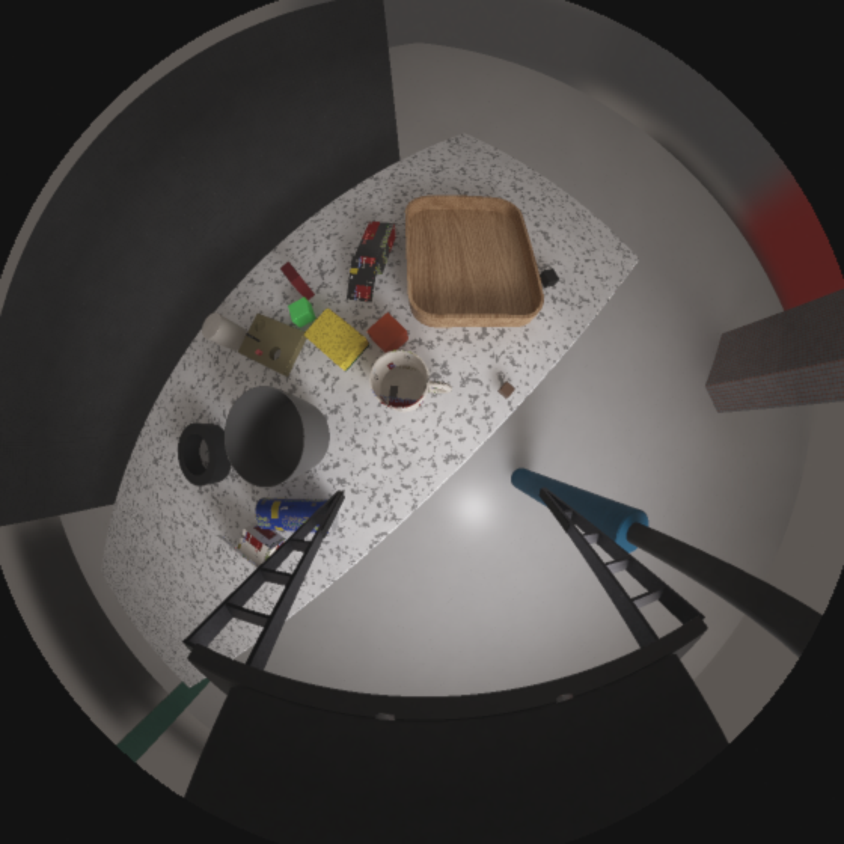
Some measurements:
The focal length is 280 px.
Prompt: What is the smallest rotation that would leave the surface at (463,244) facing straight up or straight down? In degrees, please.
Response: 0°

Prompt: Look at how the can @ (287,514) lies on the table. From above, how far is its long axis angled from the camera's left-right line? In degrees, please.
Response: 3°

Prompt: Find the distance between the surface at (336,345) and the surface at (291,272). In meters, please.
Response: 0.15 meters

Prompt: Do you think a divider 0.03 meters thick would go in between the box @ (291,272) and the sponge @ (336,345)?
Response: Yes

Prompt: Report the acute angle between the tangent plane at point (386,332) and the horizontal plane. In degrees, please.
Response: 0°

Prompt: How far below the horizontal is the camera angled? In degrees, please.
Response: 88°

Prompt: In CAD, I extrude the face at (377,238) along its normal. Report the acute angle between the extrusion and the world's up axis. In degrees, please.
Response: 1°

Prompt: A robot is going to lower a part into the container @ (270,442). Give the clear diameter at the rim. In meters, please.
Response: 0.13 meters

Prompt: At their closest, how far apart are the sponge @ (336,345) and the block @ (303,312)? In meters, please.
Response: 0.02 meters

